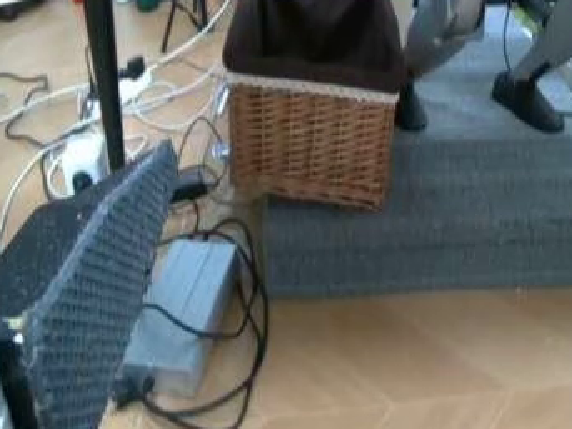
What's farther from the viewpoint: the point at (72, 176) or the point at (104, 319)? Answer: The point at (72, 176)
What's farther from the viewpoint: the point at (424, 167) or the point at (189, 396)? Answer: The point at (424, 167)
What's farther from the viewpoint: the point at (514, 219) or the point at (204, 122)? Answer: The point at (204, 122)
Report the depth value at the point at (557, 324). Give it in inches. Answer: ~37.5 inches
